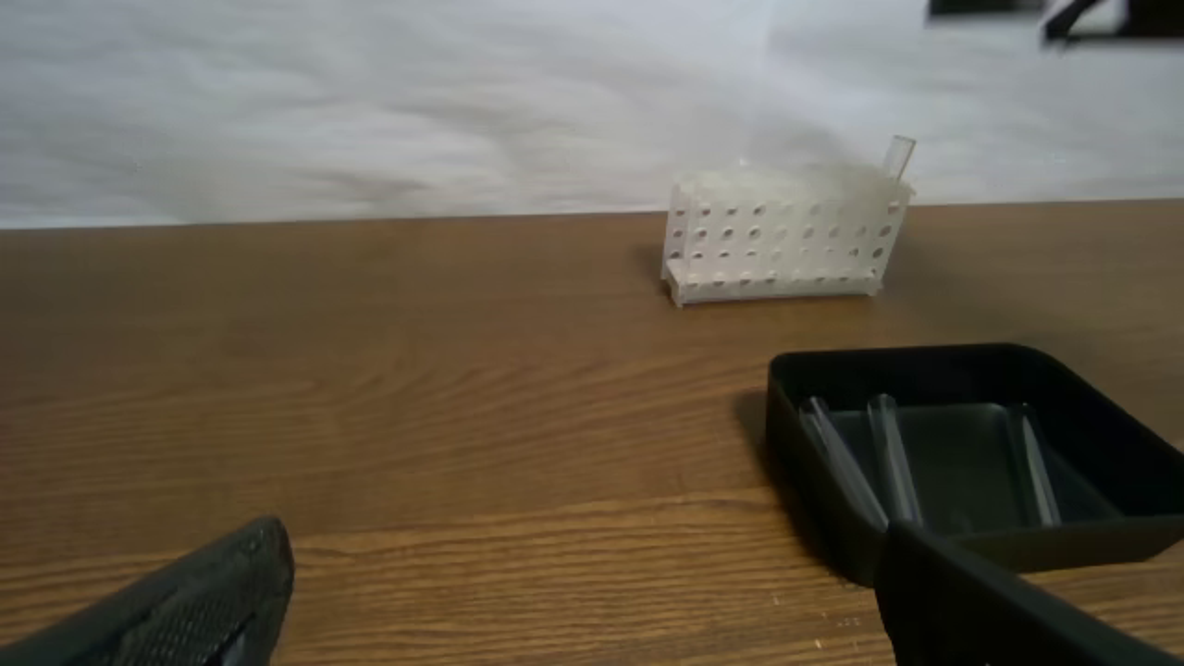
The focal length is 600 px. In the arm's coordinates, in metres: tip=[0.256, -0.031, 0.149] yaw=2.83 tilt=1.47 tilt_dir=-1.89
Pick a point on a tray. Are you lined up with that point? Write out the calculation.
Tray: pixel (816, 491)
Spot straight below the gripper: below the image
Gap right in the image ≈ 0.117 m
Gap up in the image ≈ 0.148 m
Image right, in the arm's axes = (cos(yaw), sin(yaw)) = (cos(2.83), sin(2.83)) = (-0.952, 0.307)
Image up, in the arm's axes = (-sin(yaw), cos(yaw)) = (-0.307, -0.952)
Move = gap right · image right + gap up · image up = 0.117 · (-0.952, 0.307) + 0.148 · (-0.307, -0.952) = (-0.157, -0.105) m
Goal = tip + move = (0.256, -0.031) + (-0.157, -0.105) = (0.099, -0.136) m
Length of the move = √((-0.157)² + (-0.105)²) = 0.189 m
Lined up (within 0.02 m)? 0.189 ≥ 0.02, so no
